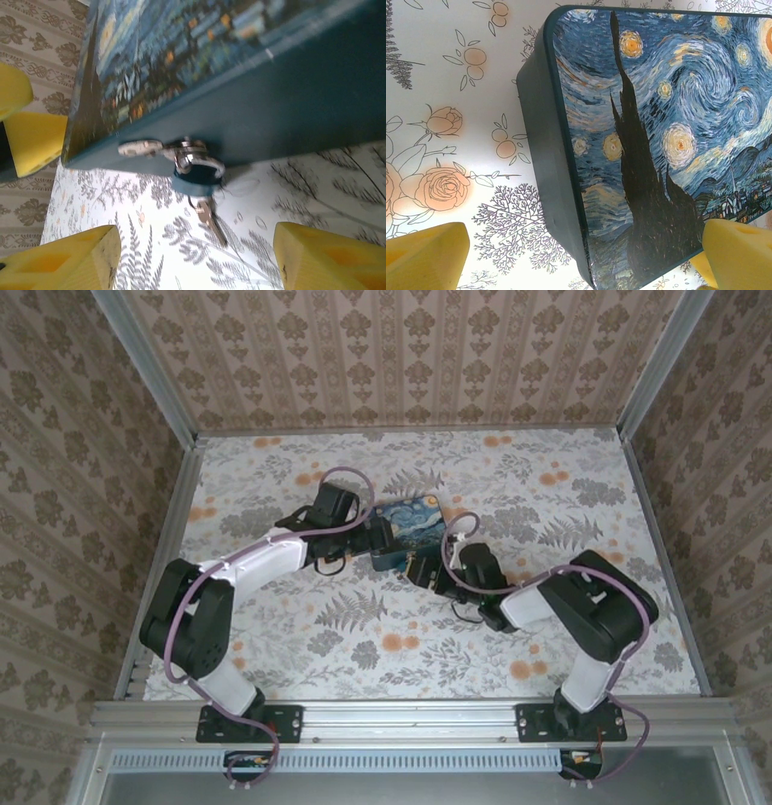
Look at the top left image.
how far in front of the tool tip is the padlock @ column 194, row 180, along the approach
Report lengths in inches. 1.0
What vertical jog, in the gripper frame, puts the fingertips in line with the padlock @ column 194, row 180, in inches? up 0.4
